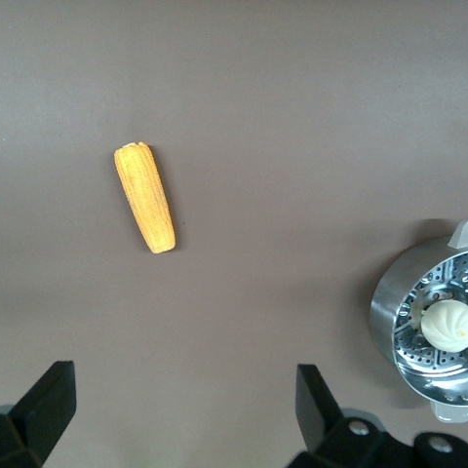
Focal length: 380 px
Input: The corn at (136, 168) sideways from the fingers: how far?
Output: 8.7 centimetres left.
Input: How much further along its pointing direction must the tool tip go to reach the level of the corn?
Output: Approximately 34.9 centimetres.
